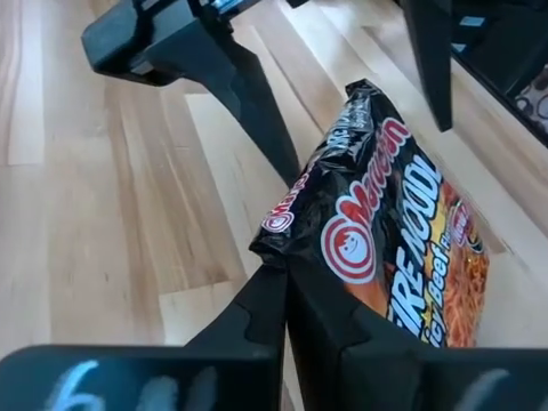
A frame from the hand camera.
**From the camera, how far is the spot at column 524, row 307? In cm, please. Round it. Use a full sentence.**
The estimated depth of the spot at column 524, row 307 from the camera is 22 cm.

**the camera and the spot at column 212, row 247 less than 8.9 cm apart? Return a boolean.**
false

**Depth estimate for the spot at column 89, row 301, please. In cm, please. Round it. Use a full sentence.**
The z-distance from the camera to the spot at column 89, row 301 is 15 cm.

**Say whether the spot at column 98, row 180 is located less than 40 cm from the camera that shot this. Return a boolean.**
true

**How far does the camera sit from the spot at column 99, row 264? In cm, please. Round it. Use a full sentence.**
Seen from the camera, the spot at column 99, row 264 lies at a depth of 17 cm.

